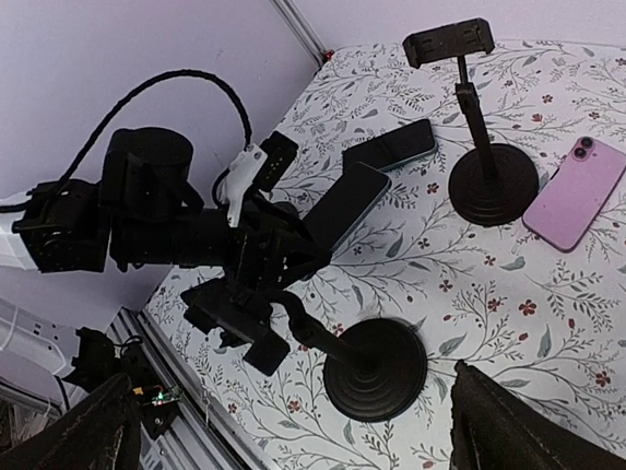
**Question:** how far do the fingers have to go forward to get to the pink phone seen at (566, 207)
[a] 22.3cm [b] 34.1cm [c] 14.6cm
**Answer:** a

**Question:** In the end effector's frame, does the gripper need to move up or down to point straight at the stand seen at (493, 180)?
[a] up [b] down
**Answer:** b

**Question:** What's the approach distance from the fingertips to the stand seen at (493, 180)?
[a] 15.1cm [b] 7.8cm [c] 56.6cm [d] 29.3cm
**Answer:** d

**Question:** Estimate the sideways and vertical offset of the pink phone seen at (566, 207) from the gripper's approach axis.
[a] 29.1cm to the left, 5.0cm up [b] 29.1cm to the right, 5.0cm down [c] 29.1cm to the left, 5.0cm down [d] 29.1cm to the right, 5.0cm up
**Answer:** b

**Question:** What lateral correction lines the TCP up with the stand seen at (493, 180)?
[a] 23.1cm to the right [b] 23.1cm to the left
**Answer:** a

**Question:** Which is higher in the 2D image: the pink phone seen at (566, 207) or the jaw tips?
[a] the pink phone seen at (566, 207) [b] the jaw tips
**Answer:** a

